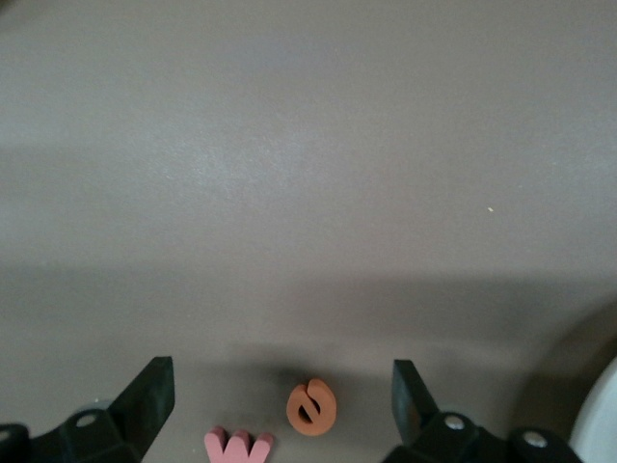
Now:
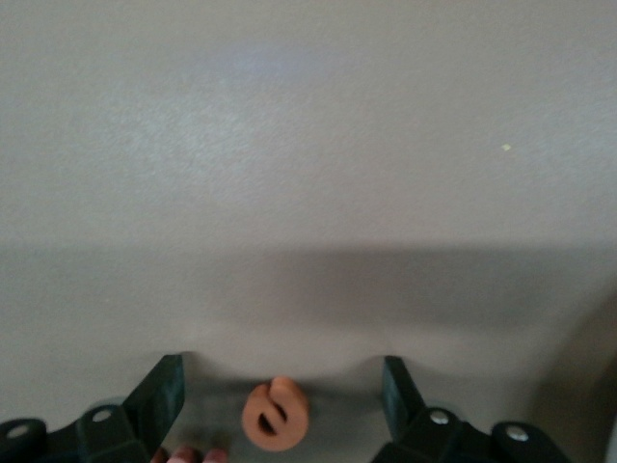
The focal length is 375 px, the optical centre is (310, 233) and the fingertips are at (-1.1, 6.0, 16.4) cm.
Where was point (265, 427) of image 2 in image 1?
[304, 416]
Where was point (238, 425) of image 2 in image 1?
[283, 412]
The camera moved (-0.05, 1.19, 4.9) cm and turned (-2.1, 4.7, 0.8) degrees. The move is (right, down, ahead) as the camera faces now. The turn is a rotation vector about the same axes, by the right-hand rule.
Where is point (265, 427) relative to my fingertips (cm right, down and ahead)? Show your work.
Same point in image 1: (304, 416)
Lens distortion: small
Without the rotation = (304, 416) rotated by (2.1, -4.7, -0.8) degrees = (276, 400)
Disparity in y = 400 - 427 = -27 px
Pixels from centre = 400 - 233 = 167 px
Depth = (focal length * move down - pixels from centre * move ahead) / disparity = (375 * 1.19 - 167 * 4.9) / (-27) = (446.25 - 818.3) / (-27) = -372.05 / (-27) = 13.8 cm
Right of the camera = (x - centre x) * depth / focal length = (265 - 310) * 13.8 / 375 = -1.7 cm
Down from the camera = (y - centre y) * depth / focal length = (427 - 233) * 13.8 / 375 = 7.1 cm
Offset = (right, down, depth) - fingertips = (-1.7, 7.1, 13.8) - (-1.1, 6.0, 16.4) = (-0.6, 1.1, -2.6) cm
Between the fingers? maybe
